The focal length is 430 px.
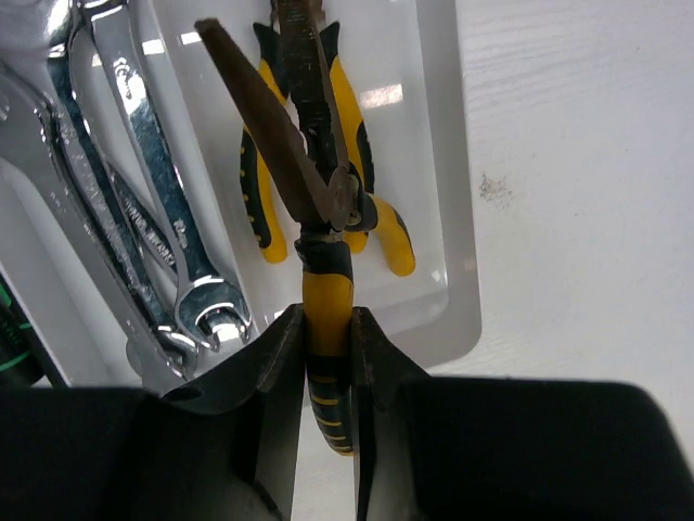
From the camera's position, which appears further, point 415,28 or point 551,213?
point 551,213

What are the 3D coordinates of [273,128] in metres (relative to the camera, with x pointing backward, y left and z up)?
(-0.086, 0.014, 0.028)

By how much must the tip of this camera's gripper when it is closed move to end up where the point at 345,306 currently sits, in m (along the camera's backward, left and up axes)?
(0.024, -0.006, 0.006)

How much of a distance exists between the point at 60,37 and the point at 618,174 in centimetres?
26.4

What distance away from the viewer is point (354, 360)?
0.099 metres

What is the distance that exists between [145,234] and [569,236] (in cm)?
21.9

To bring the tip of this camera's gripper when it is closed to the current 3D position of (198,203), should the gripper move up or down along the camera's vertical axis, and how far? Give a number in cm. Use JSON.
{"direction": "up", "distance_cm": 4.5}

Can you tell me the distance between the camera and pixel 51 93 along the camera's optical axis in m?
0.155

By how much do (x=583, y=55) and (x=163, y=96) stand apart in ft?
0.626

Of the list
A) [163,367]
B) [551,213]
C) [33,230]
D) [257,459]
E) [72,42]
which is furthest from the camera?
[551,213]

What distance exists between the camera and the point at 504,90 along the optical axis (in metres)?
0.197

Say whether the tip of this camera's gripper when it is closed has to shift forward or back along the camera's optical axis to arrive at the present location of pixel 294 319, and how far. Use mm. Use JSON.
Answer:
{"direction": "back", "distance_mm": 22}

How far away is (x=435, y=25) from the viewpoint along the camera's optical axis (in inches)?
7.05

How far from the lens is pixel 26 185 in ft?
0.550

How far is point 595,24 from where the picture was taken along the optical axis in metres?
0.194

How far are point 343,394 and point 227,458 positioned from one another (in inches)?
3.03

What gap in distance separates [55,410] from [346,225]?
0.095m

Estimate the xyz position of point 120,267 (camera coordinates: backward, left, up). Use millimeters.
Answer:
(-182, 96, 0)

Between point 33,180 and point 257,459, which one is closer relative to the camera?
point 257,459

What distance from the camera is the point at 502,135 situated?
0.673ft

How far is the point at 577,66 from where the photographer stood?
200mm

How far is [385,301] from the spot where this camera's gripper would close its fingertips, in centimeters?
8.0

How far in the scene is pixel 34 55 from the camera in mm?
150

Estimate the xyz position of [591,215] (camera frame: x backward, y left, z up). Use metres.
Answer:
(-0.233, -0.138, 0.029)

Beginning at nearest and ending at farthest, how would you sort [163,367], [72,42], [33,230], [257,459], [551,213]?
[257,459] → [72,42] → [33,230] → [163,367] → [551,213]

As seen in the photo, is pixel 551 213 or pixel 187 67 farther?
pixel 551 213

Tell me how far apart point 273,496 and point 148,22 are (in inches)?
6.53
